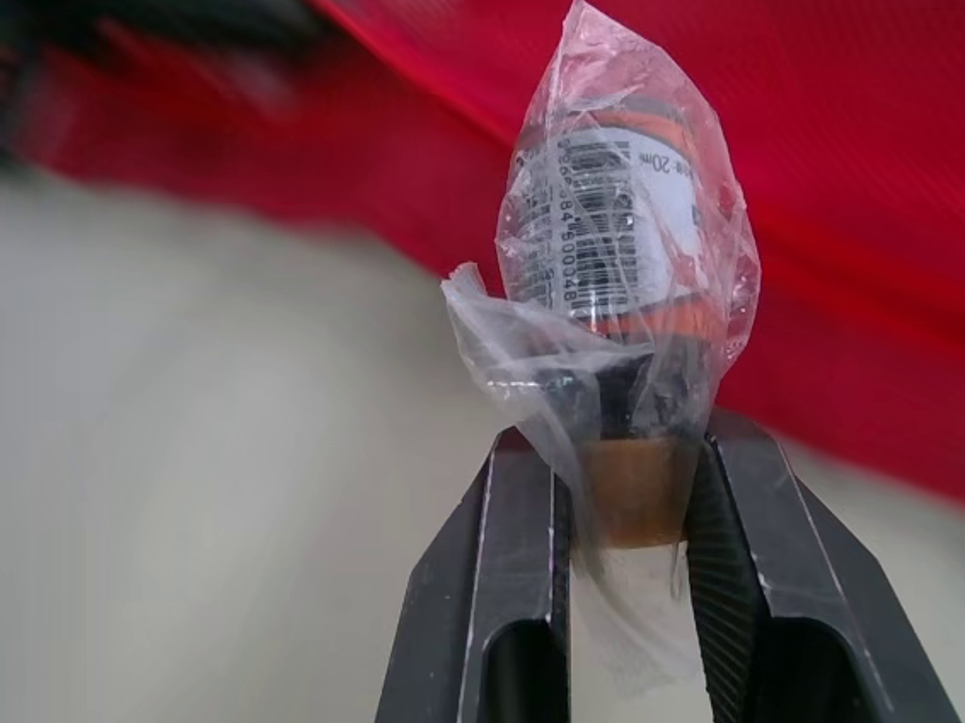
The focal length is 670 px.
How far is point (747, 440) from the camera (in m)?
0.075
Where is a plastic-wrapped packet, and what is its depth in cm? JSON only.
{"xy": [616, 335], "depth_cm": 7.8}
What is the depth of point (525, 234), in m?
0.091
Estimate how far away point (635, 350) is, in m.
0.078
